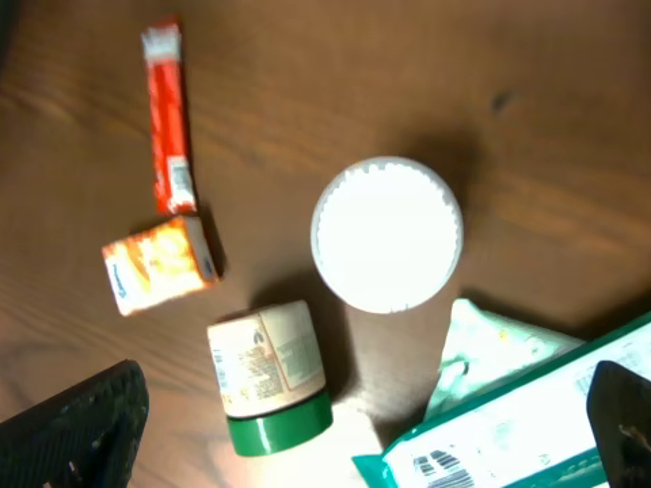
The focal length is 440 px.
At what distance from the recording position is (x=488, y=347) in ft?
0.872

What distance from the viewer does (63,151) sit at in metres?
0.393

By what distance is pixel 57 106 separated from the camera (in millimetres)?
397

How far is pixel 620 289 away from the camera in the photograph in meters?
0.266

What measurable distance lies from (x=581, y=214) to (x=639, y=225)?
0.117 ft

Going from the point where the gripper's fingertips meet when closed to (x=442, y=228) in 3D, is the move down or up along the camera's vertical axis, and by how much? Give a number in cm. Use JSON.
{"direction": "up", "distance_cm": 4.2}

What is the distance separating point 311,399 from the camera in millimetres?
268

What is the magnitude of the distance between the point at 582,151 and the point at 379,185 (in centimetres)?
15.1

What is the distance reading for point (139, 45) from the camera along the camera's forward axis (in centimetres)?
37.7

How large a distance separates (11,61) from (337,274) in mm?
382

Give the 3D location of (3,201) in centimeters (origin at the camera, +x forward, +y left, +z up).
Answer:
(40.9, 28.2, 3.8)

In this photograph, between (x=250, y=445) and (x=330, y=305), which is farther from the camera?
(x=330, y=305)

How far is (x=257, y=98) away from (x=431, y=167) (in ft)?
0.479

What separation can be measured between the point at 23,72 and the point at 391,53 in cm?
32.8

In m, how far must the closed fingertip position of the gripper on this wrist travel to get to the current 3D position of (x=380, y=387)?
0.224

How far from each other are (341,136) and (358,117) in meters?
0.019

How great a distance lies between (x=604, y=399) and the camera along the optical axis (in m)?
0.082

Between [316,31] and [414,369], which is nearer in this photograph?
[414,369]

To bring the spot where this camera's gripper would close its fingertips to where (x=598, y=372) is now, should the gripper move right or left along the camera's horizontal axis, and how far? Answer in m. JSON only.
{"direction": "right", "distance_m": 0.048}

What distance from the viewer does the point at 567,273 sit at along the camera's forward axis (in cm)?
27.5

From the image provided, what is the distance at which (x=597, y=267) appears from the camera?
0.270 m

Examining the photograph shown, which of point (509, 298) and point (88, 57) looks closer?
point (509, 298)

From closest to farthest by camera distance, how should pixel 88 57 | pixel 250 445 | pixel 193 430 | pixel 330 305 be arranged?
pixel 250 445, pixel 330 305, pixel 193 430, pixel 88 57

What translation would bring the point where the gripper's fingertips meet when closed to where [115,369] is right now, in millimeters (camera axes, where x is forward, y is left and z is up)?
(1, 51, 8)

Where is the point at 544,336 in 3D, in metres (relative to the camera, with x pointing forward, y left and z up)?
(0.258, -0.134, -0.057)

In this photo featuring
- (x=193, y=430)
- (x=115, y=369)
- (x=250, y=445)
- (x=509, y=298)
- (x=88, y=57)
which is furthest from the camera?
(x=88, y=57)

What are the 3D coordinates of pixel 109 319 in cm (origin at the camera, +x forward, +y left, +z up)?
(37.2, 17.5, -6.1)
